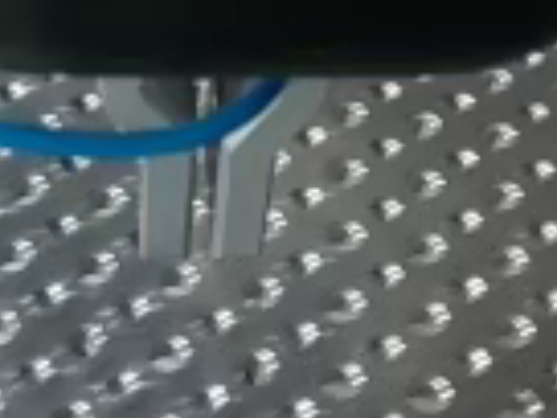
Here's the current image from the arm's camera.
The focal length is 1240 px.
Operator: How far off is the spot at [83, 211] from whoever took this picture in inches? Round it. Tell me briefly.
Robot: Estimated at 12 inches.
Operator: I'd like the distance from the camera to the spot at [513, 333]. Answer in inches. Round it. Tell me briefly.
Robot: The depth is 12 inches.
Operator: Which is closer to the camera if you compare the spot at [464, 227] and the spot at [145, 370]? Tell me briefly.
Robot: The spot at [145, 370] is closer.
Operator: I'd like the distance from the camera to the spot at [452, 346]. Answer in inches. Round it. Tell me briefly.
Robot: It's roughly 12 inches from the lens.
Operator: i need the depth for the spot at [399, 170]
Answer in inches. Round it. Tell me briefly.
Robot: About 13 inches from the camera.
